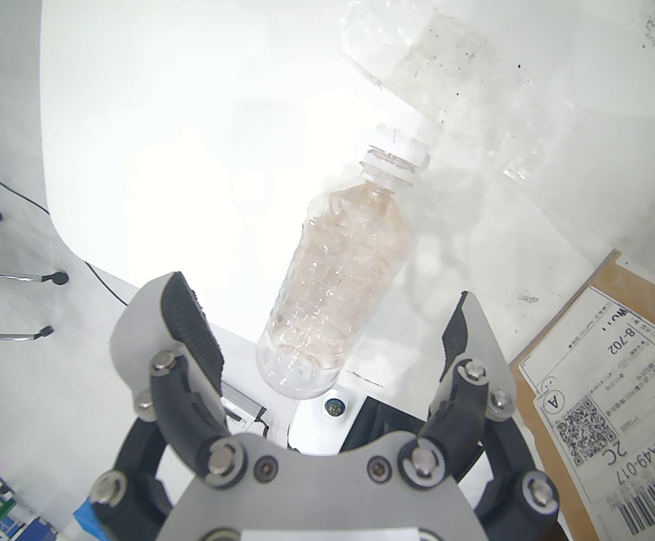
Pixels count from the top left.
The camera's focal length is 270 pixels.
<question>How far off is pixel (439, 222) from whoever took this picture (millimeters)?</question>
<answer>180 mm</answer>
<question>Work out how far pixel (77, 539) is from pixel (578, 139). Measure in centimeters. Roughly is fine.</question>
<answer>384 cm</answer>
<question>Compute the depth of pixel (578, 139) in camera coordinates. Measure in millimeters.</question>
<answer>145 mm</answer>
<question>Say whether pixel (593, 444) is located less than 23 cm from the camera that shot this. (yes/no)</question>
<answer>Yes</answer>
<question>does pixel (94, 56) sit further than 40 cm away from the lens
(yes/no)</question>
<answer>No</answer>
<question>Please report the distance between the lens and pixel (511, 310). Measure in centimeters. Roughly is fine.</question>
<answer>19 cm</answer>
